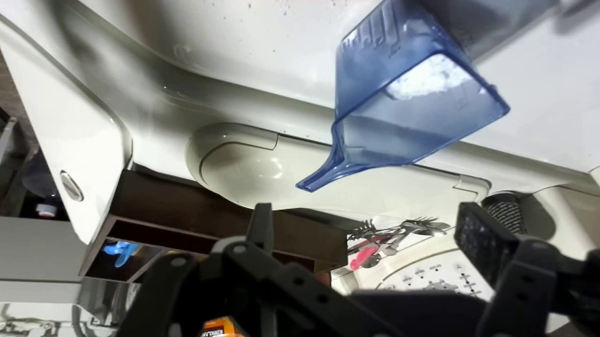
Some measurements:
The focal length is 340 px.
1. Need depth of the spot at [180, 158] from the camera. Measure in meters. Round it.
0.33 m
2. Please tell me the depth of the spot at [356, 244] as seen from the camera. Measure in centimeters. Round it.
57 cm
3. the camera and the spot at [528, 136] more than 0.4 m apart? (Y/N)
N
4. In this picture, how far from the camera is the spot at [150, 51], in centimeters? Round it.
23 cm
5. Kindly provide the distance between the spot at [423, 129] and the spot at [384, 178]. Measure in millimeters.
168 mm
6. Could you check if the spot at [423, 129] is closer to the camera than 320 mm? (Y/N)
Y
